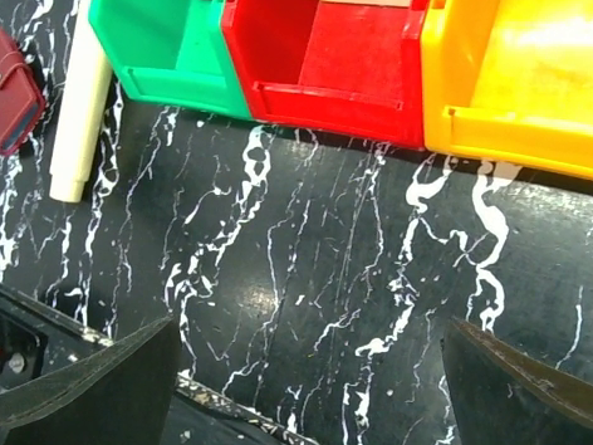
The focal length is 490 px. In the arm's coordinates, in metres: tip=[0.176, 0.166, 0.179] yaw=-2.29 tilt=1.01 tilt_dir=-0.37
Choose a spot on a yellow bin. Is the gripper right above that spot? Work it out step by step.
Yellow bin: at (578, 74)
Going straight down, the gripper lands at: (444, 312)
Offset right in the picture ≈ 0.075 m
Offset up in the picture ≈ 0.127 m
Picture right, in the arm's axes = (cos(yaw), sin(yaw)) = (cos(-2.29), sin(-2.29)) = (-0.659, -0.752)
Picture up, in the arm's axes = (-sin(yaw), cos(yaw)) = (0.752, -0.659)
Move = offset right * picture right + offset up * picture up = 0.075 * (-0.659, -0.752) + 0.127 * (0.752, -0.659) = (0.046, -0.140) m
New position = tip + move = (0.176, 0.166) + (0.046, -0.140) = (0.222, 0.026) m
Distance to move = sqrt(0.046^2 + (-0.140)^2) = 0.147 m
Lined up (within 0.02 m)? 0.147 >= 0.02, so no
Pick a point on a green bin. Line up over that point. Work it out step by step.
Green bin: at (158, 33)
Going straight down, the gripper lands at: (444, 312)
Offset right in the picture ≈ -0.206 m
Offset up in the picture ≈ 0.211 m
Picture right, in the arm's axes = (cos(yaw), sin(yaw)) = (cos(-2.29), sin(-2.29)) = (-0.659, -0.752)
Picture up, in the arm's axes = (-sin(yaw), cos(yaw)) = (0.752, -0.659)
Move = offset right * picture right + offset up * picture up = -0.206 * (-0.659, -0.752) + 0.211 * (0.752, -0.659) = (0.294, 0.016) m
New position = tip + move = (0.176, 0.166) + (0.294, 0.016) = (0.470, 0.182) m
Distance to move = sqrt(0.294^2 + 0.016^2) = 0.294 m
Lined up already (within 0.02 m)? 0.294 >= 0.02, so no
